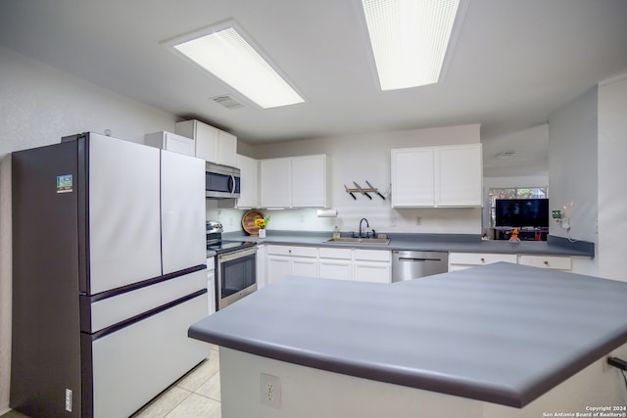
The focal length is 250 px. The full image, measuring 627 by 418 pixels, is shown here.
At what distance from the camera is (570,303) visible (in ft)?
3.28

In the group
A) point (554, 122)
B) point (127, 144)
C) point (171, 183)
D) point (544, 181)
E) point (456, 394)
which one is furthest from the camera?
point (544, 181)

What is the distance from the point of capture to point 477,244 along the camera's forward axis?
314 centimetres

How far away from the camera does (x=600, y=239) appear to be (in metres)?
2.23

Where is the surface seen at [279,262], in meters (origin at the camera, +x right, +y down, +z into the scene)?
(-0.49, 0.78, 3.53)

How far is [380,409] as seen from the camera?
2.42 feet

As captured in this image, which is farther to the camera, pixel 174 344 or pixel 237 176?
pixel 237 176

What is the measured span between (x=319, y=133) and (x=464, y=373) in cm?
352

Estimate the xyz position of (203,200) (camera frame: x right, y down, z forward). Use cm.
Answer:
(-98, -8, 217)

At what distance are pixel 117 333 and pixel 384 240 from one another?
118 inches

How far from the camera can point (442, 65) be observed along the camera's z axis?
189 cm

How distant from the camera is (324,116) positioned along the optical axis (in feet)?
9.91

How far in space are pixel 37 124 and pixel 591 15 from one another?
3.72m

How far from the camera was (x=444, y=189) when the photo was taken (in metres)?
3.15

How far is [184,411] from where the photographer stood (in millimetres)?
1635

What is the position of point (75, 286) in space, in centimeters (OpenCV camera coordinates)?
(-138, 45, 142)

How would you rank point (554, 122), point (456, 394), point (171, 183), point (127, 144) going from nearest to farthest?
point (456, 394) < point (127, 144) < point (171, 183) < point (554, 122)

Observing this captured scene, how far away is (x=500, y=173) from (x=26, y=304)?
9.78 metres

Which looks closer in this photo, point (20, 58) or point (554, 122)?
point (20, 58)

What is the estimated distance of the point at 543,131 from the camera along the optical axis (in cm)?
360

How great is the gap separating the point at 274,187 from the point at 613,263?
3804mm

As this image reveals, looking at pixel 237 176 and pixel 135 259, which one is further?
pixel 237 176

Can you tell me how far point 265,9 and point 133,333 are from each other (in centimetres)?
214
